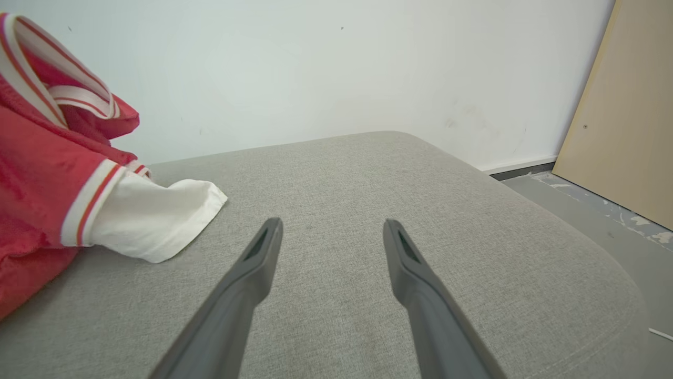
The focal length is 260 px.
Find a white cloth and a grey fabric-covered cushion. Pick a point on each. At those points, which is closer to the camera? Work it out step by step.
White cloth: at (153, 216), depth ≈ 21.9 cm
Grey fabric-covered cushion: at (548, 296), depth ≈ 19.7 cm
Depths: 19.7 < 21.9
Answer: grey fabric-covered cushion
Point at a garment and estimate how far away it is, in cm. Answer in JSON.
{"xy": [82, 199], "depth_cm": 17.6}
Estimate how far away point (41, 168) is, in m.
0.162
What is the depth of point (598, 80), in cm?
84.0
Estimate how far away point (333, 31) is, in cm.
58.4
